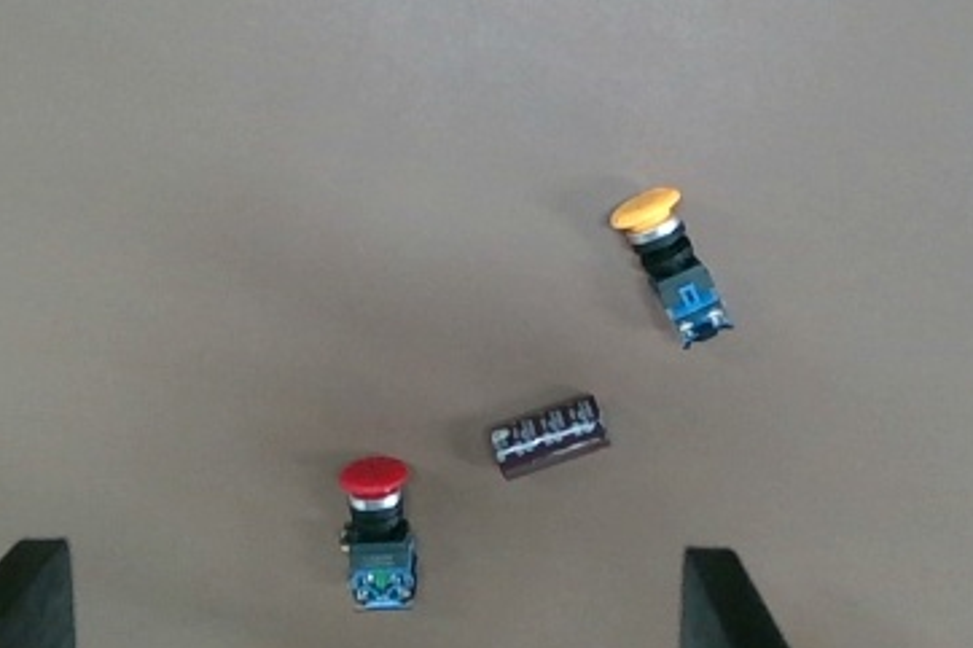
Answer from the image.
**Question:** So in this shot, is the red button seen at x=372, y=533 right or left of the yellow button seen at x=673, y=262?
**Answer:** left

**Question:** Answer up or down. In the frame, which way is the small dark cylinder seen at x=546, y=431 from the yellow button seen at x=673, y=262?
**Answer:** down

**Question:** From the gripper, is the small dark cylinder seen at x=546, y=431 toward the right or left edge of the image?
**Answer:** right

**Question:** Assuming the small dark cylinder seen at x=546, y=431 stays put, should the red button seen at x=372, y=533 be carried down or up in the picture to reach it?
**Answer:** up

